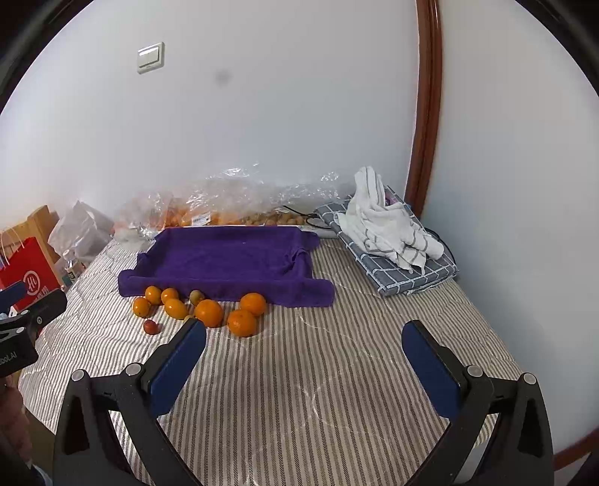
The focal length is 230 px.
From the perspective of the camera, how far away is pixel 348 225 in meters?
0.490

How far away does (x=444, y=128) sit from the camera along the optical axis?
1.640 feet

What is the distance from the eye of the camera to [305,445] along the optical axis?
0.183 metres

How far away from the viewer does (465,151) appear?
1.441 feet

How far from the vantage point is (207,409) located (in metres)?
0.207

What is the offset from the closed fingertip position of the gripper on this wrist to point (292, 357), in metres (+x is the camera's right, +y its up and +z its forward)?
(-0.017, -0.101, 0.156)

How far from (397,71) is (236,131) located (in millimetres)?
502

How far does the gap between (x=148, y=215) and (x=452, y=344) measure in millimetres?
755

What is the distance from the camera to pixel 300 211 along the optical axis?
2.055 ft

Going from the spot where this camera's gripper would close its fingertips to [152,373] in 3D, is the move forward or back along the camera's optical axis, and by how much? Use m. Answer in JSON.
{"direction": "back", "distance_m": 0.068}

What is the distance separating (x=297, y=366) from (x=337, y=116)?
0.602m

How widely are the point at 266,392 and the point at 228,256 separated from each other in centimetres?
30.7

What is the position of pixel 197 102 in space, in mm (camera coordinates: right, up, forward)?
(-290, 410, 476)

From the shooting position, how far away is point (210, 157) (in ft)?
1.879

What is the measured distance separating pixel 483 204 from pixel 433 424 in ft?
1.541

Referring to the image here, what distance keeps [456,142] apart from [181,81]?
0.759 metres

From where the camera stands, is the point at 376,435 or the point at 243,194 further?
the point at 243,194

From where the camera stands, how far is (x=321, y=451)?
17.7 centimetres

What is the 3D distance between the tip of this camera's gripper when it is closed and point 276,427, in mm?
172

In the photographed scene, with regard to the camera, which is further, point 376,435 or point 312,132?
point 312,132

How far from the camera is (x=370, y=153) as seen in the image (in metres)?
0.620

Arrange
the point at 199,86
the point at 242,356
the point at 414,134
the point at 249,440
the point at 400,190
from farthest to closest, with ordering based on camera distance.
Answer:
the point at 400,190, the point at 414,134, the point at 199,86, the point at 242,356, the point at 249,440

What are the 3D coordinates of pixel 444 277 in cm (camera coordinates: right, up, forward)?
(30.4, -5.0, 43.5)

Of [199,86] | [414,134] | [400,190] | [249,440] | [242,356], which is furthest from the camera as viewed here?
[400,190]

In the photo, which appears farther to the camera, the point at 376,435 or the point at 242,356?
the point at 242,356

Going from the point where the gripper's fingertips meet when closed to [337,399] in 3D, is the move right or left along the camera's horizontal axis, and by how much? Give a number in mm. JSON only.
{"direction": "right", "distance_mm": 37}

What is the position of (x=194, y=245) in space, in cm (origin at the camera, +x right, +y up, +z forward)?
(-26.1, 2.2, 50.3)
